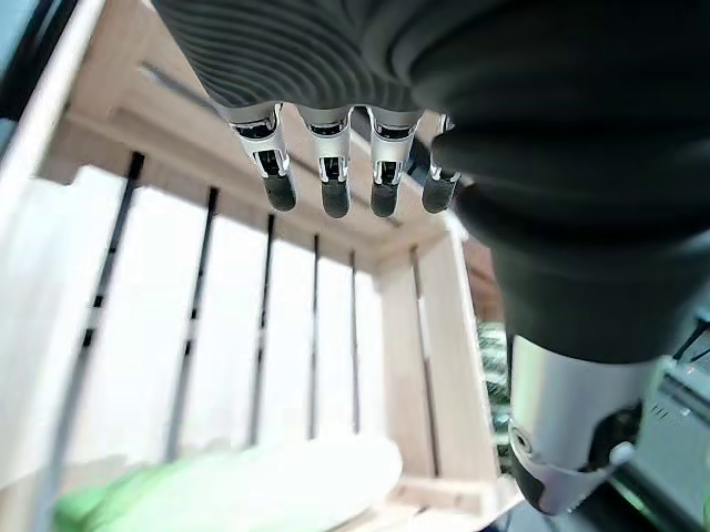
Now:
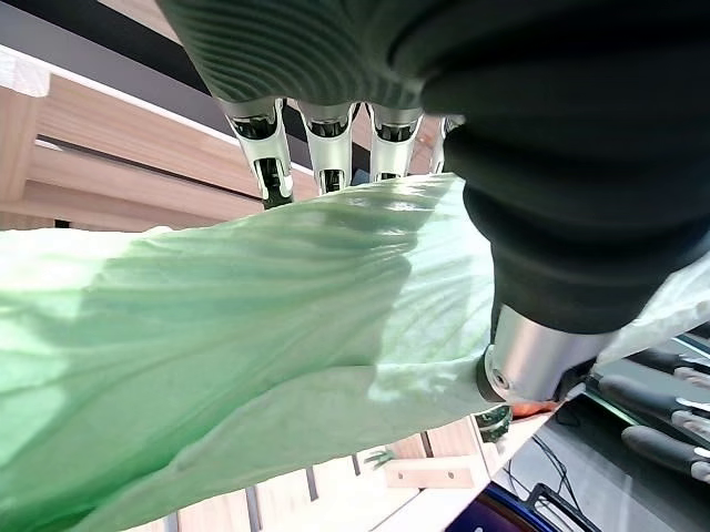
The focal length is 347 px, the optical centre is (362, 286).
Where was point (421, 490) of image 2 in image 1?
[420, 511]
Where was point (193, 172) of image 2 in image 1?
hidden
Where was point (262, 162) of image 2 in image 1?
on the gripper
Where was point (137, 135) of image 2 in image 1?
hidden
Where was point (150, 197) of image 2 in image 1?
[221, 151]
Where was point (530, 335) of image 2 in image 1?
on the gripper
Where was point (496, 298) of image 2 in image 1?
on the gripper
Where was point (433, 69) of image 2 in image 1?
on the gripper
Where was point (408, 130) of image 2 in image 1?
on the gripper
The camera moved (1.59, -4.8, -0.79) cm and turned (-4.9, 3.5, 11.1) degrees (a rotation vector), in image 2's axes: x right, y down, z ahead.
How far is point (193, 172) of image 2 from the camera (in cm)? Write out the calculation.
In image 1: hidden, so can't triangulate
Depth ≈ 31.6 cm
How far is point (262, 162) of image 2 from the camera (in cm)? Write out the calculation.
In image 1: it moves with the camera, so can't triangulate
Depth ≈ 12.3 cm
